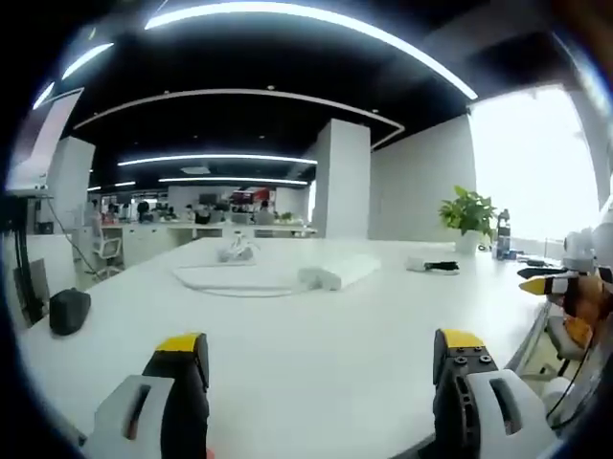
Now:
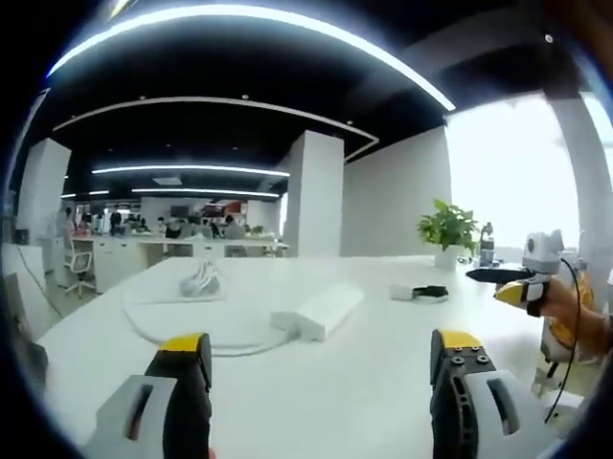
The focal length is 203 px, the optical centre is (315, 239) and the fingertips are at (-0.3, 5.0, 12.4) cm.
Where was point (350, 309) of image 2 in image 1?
[367, 272]
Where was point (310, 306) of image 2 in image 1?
[332, 265]
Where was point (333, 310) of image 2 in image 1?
[352, 270]
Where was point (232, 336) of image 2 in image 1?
[262, 283]
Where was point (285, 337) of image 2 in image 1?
[308, 286]
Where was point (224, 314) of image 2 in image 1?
[256, 273]
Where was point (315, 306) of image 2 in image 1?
[336, 266]
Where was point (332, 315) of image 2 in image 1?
[351, 274]
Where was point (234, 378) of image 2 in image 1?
[258, 317]
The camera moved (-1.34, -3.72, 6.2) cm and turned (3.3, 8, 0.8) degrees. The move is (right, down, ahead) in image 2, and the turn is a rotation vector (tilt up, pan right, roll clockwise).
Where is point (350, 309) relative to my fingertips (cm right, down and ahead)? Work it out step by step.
In image 1: (367, 272)
Lens distortion: too large to triangulate
Depth by eye ≈ 34.0 cm
Right of the camera ≈ 6.0 cm
Down from the camera ≈ 12.3 cm
From the fingertips = (right, down, depth) - fingertips = (6.0, 12.3, 34.0) - (-0.3, 5.0, 12.4) = (6.3, 7.3, 21.6) cm
Is that point where the fingertips would close? no
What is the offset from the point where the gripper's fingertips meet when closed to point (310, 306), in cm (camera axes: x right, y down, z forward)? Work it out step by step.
In image 1: (332, 265)
Lens distortion: too large to triangulate
Depth by eye ≈ 31.2 cm
Right of the camera ≈ -0.9 cm
Down from the camera ≈ 10.6 cm
From the fingertips = (right, down, depth) - fingertips = (-0.9, 10.6, 31.2) - (-0.3, 5.0, 12.4) = (-0.6, 5.6, 18.8) cm
Is that point where the fingertips would close? no
